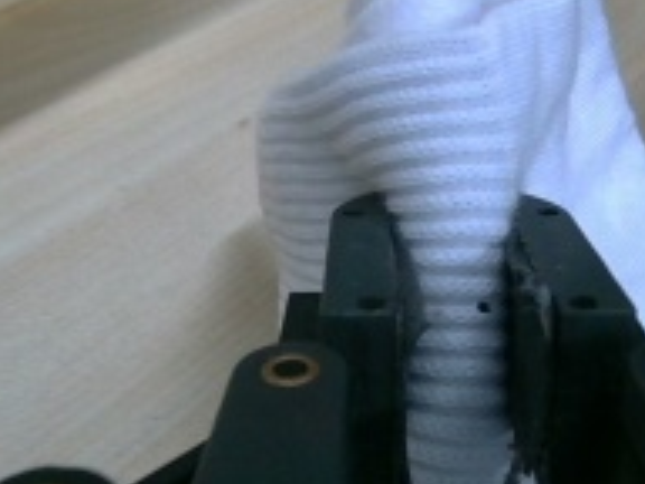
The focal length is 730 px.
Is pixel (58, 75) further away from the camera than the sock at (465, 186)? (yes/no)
yes
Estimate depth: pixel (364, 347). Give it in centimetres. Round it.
8 centimetres
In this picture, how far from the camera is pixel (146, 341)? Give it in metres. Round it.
0.17 metres
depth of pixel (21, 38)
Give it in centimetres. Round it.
19 centimetres
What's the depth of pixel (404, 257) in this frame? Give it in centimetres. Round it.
9 centimetres
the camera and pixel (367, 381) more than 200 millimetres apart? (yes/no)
no
